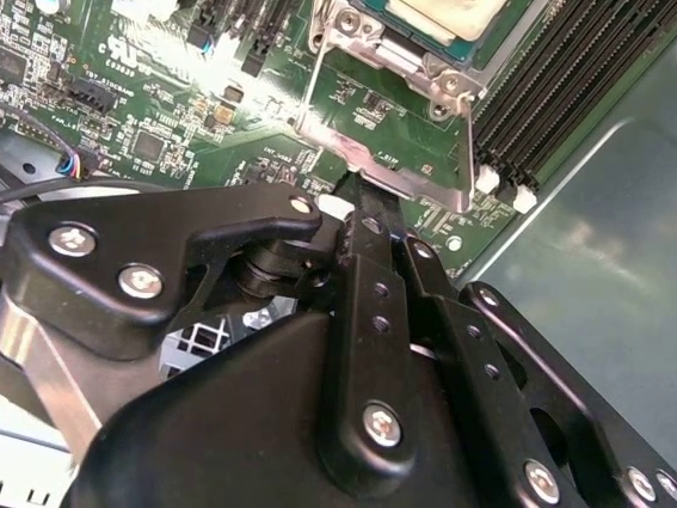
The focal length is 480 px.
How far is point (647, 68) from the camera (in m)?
0.187
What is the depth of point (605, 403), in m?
0.097
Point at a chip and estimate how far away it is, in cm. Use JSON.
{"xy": [10, 66], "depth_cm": 18.3}
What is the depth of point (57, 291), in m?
0.063
